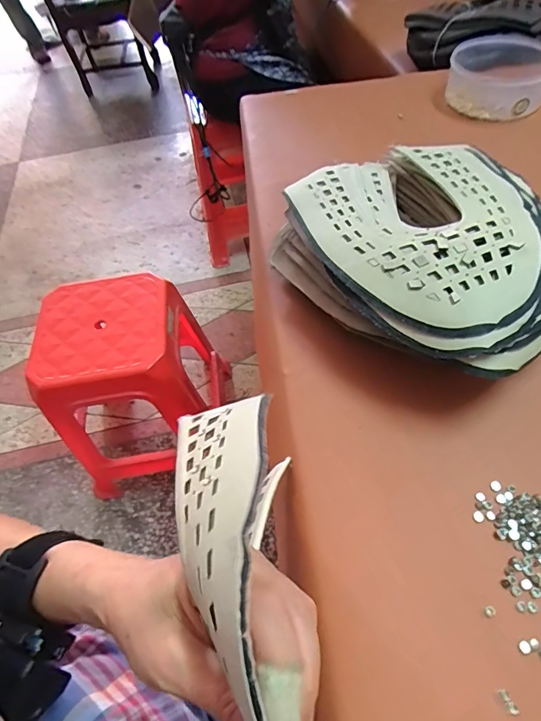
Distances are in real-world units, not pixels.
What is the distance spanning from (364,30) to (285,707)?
121.7 cm

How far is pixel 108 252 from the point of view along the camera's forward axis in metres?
1.704

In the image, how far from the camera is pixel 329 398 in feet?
1.221

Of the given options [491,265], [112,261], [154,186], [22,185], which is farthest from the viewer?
[22,185]

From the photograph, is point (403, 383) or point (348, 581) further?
point (403, 383)

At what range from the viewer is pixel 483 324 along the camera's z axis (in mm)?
296

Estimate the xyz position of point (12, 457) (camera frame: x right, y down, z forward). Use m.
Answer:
(-0.758, 0.284, 1.319)

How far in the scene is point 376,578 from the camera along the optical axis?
0.997 ft

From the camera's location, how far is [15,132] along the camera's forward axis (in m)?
2.255

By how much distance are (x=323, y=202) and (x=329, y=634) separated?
346 millimetres

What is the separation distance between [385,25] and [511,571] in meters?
1.158

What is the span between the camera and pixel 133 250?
1705mm

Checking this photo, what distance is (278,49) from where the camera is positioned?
3.468 feet

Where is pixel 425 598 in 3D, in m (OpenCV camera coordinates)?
(0.105, 0.161, 0.291)

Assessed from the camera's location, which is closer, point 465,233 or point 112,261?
point 465,233

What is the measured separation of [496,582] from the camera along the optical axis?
11.26 inches

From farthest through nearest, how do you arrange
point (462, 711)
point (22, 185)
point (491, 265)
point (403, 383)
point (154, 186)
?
1. point (22, 185)
2. point (154, 186)
3. point (403, 383)
4. point (491, 265)
5. point (462, 711)

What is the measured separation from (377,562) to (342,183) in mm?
329

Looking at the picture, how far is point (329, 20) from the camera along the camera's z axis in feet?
3.481

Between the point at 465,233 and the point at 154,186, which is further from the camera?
the point at 154,186

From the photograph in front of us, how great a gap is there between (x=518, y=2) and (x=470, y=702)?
2.979ft

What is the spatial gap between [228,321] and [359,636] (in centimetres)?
128.0

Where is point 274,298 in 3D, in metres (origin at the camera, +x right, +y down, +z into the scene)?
(0.005, -0.066, 0.462)
